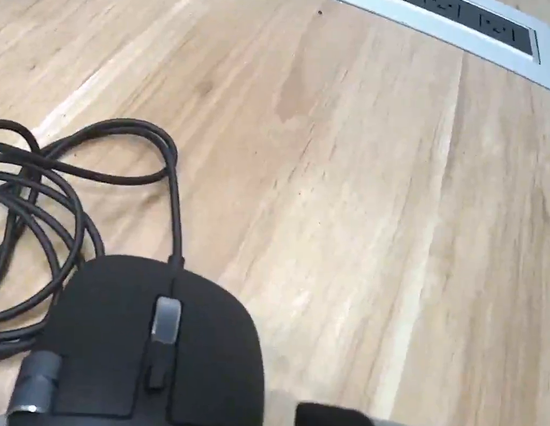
- Pixel (x=233, y=20) — depth in mm?
- 314 mm
- what is distance of pixel (x=64, y=401) to the camera
(in mm)
- 99 mm
- For this image, determine the depth of pixel (x=153, y=205). (in mm)
- 200 mm
- Does pixel (x=521, y=328) appear closer to the camera than pixel (x=385, y=146) in this picture?
- yes
